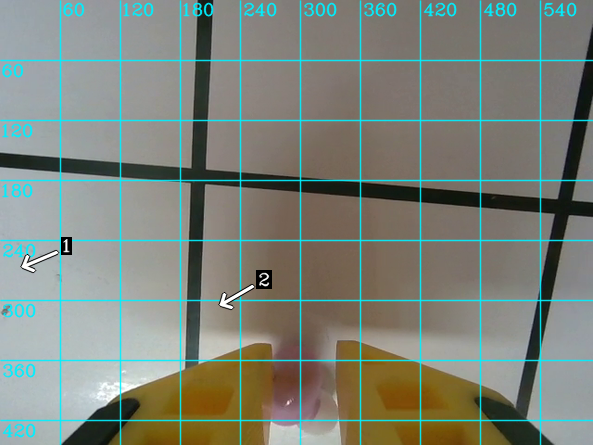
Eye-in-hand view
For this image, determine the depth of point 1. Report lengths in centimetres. 10.6 cm.
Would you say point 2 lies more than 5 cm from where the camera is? Yes.
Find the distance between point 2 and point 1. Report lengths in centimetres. 5.9 cm.
